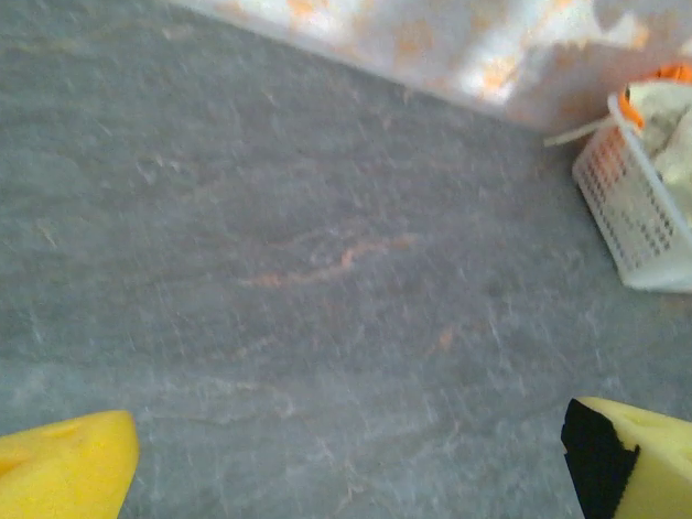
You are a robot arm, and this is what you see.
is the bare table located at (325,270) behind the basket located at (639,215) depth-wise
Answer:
nope
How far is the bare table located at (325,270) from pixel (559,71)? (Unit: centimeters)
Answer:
Best guess: 47.8 cm.
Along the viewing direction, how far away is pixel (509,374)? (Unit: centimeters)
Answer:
About 39.8 cm.
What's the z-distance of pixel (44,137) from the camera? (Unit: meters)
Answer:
0.322 m, roughly.
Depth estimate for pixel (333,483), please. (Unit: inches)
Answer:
Roughly 11.4 in.
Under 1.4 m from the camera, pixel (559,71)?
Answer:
yep
